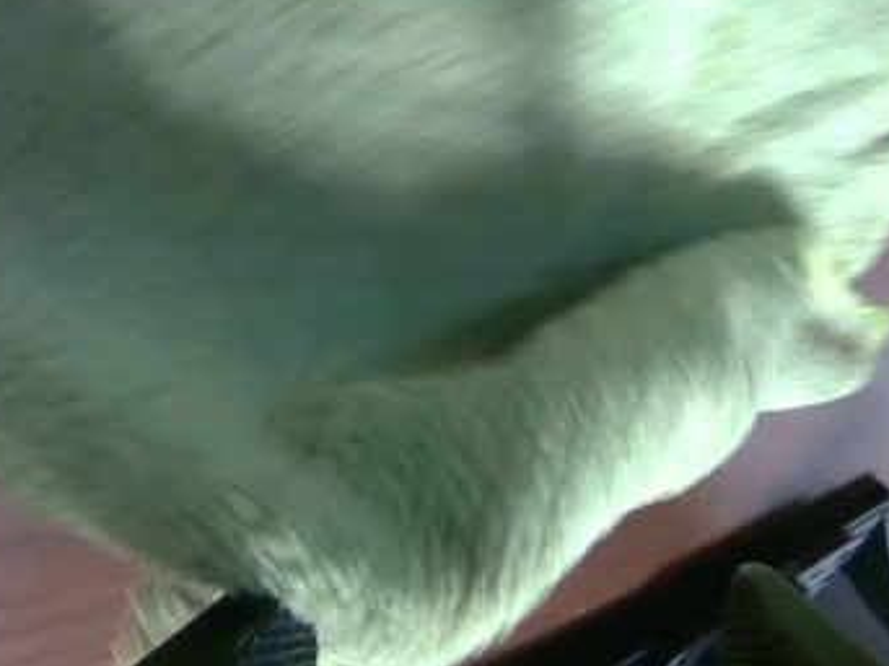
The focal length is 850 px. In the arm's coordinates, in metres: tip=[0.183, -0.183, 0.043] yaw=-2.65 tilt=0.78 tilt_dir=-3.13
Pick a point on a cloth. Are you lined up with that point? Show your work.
Cloth: pixel (322, 182)
Going straight down, the gripper lands at: (251, 331)
Gap right in the picture: about 0.016 m
Gap up in the picture: about 0.019 m
Picture right, in the arm's axes = (cos(yaw), sin(yaw)) = (cos(-2.65), sin(-2.65)) = (-0.882, -0.472)
Picture up, in the arm's axes = (-sin(yaw), cos(yaw)) = (0.472, -0.882)
Move = gap right * picture right + gap up * picture up = 0.016 * (-0.882, -0.472) + 0.019 * (0.472, -0.882) = (-0.005, -0.024) m
Goal = tip + move = (0.183, -0.183) + (-0.005, -0.024) = (0.178, -0.207) m
Distance to move = sqrt((-0.005)^2 + (-0.024)^2) = 0.025 m
Lined up (within 0.02 m)? 0.025 >= 0.02, so no
